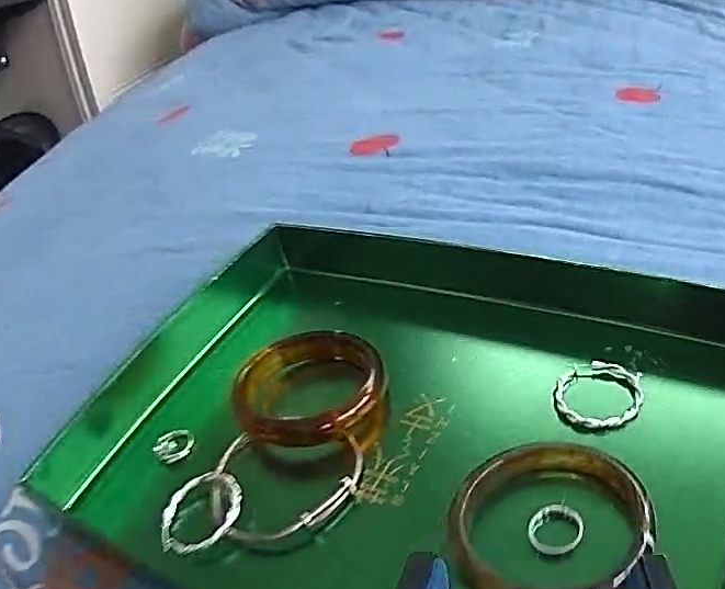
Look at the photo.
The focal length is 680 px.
point (584,477) observed depth (millimetres):
246
sensor-to-point (34,306) distance (millimetres):
499
camera depth of point (202,270) (millimetres):
461
viewer distance to point (2,365) (millimetres):
442
which nearer point (412,448) vs point (205,369):
point (412,448)
depth reading for point (68,64) (millimetres):
1384
